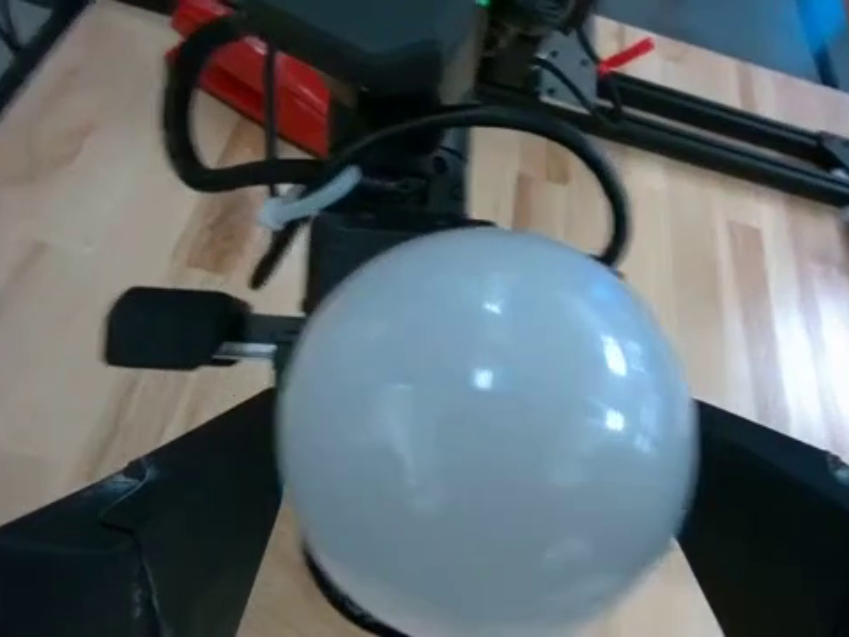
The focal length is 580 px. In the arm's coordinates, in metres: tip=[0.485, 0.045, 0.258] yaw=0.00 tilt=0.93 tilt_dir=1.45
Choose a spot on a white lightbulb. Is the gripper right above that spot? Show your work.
White lightbulb: pixel (487, 416)
Where the gripper would land: (487, 410)
Error right in the picture ≈ -0.008 m
Error up in the picture ≈ -0.014 m
Picture right, in the arm's axes = (cos(yaw), sin(yaw)) = (cos(0.00), sin(0.00)) = (1.000, 0.000)
Picture up, in the arm's axes = (-sin(yaw), cos(yaw)) = (0.000, 1.000)
Move = error right × picture right + error up × picture up = -0.008 × (1.000, 0.000) + (-0.014) × (0.000, 1.000) = (-0.008, -0.014) m
Target = tip + move = (0.485, 0.045) + (-0.008, -0.014) = (0.477, 0.031) m
Length of the move = √((-0.008)² + (-0.014)²) = 0.016 m
Lined up (within 0.02 m)? 0.016 < 0.02, so yes
